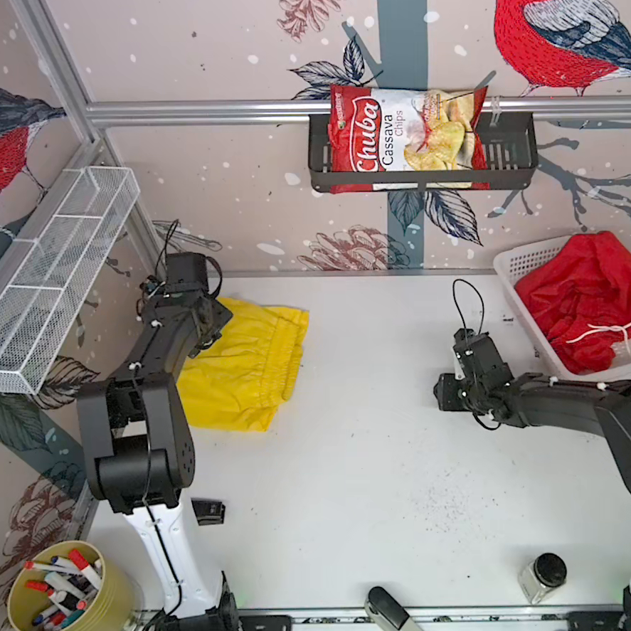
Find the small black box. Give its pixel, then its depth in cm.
(211, 511), 84.3 cm
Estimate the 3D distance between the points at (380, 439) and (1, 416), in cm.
59.8
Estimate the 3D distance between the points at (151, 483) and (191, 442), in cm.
6.4
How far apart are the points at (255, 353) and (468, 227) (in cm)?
56.7
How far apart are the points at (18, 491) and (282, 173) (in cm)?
73.6
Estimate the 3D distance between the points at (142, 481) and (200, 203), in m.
0.751
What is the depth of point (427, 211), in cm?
118.4
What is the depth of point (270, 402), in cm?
98.1
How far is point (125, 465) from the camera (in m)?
0.522
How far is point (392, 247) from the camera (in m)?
1.260
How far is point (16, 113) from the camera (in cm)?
81.8
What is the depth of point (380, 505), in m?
0.883
